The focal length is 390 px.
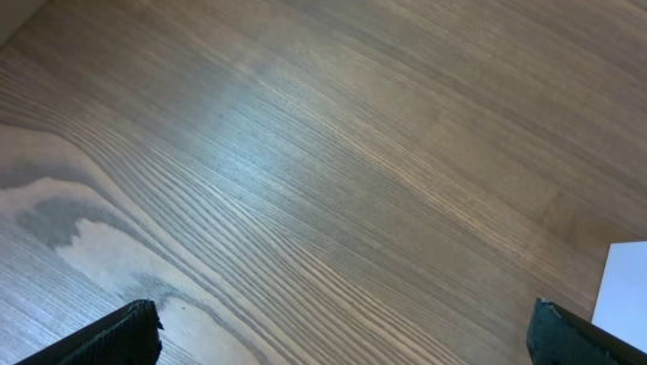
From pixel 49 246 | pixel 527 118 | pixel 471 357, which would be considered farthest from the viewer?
pixel 527 118

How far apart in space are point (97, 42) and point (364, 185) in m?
0.36

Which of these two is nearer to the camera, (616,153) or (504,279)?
(504,279)

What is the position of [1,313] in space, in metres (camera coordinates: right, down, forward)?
(-0.325, 0.132, 0.408)

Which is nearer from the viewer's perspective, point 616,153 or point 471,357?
point 471,357

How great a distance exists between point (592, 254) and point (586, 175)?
91 millimetres

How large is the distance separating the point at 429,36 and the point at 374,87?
0.10m

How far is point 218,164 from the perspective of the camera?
1.441 feet

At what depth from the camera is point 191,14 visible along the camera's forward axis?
48.0 centimetres

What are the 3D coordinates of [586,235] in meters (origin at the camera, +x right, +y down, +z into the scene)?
(0.298, 0.060, 0.418)

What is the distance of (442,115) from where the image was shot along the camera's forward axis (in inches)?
17.72

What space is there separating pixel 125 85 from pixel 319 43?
9.14 inches

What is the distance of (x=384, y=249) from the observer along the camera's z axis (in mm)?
417

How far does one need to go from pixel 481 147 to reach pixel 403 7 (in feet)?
0.66

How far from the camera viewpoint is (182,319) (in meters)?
0.40

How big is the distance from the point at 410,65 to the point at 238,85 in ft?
0.68

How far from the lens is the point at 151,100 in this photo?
0.46 metres

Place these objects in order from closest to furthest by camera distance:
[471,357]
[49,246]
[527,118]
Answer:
[471,357]
[49,246]
[527,118]

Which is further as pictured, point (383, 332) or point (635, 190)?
point (635, 190)

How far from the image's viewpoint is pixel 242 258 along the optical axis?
0.42 metres

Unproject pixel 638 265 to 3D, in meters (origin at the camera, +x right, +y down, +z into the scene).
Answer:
(0.314, 0.083, 0.365)

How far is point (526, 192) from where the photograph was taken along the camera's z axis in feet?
1.41

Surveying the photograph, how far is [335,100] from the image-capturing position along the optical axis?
1.491 ft
